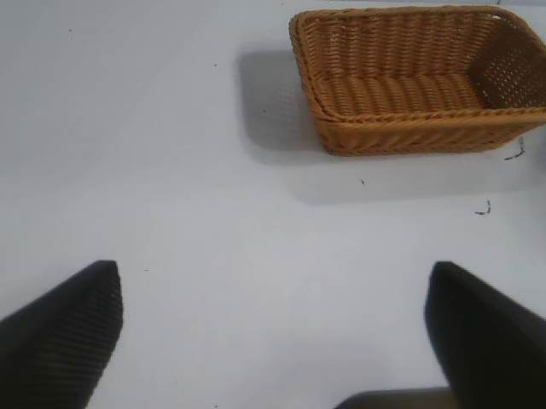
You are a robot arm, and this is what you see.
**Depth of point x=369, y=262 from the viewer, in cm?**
approx. 39.5 cm

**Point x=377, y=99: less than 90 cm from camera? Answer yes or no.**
yes

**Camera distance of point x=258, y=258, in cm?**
approx. 39.2 cm

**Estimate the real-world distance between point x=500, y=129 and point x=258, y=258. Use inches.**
approx. 10.5 in

